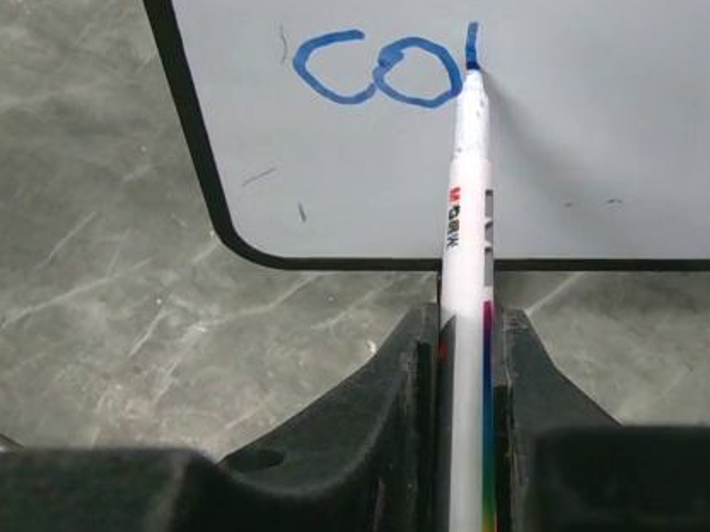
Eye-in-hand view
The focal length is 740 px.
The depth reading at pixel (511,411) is 91 mm.
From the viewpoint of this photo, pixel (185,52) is 186 mm away.
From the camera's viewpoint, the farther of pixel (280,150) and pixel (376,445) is pixel (280,150).
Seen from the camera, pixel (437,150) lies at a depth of 204 mm.
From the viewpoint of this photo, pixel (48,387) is 276 mm away.
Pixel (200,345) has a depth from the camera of 272 mm.
